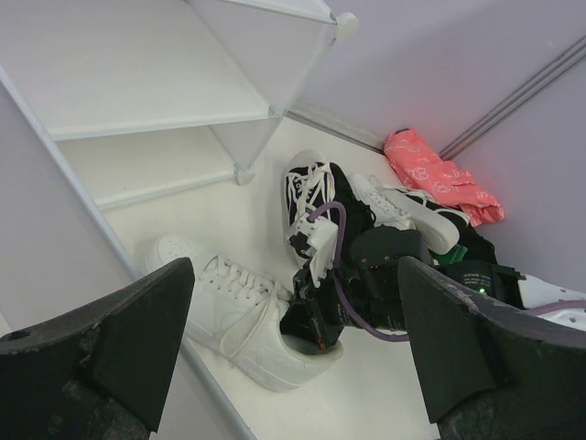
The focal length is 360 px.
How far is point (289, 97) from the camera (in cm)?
54.5
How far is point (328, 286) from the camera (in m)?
0.41
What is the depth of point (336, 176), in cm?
73.3
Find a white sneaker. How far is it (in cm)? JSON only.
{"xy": [239, 307], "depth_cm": 43.3}
